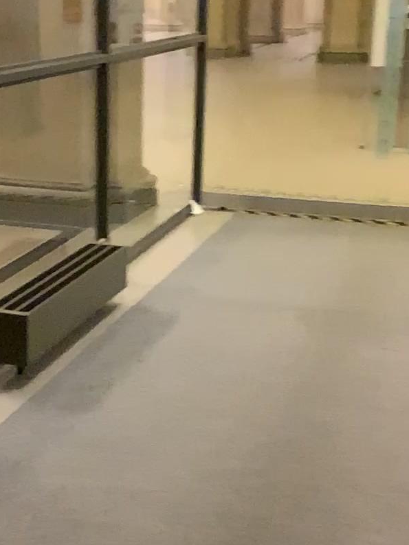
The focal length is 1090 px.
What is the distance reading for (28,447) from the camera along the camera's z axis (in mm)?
3617

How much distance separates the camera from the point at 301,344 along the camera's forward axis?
466 centimetres

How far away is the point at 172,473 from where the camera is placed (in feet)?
11.4

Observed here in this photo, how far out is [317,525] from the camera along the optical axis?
10.4 feet

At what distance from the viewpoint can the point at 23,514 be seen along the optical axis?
3174mm

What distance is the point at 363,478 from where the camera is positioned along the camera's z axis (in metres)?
3.47
